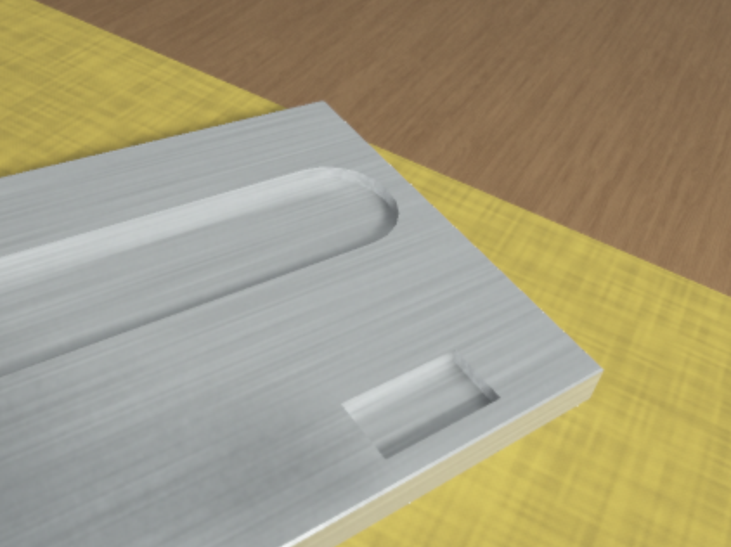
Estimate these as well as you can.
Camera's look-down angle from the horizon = 43°
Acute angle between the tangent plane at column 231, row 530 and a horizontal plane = 0°
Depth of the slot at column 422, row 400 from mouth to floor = 0.3 cm
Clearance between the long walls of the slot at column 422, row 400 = 1.5 cm
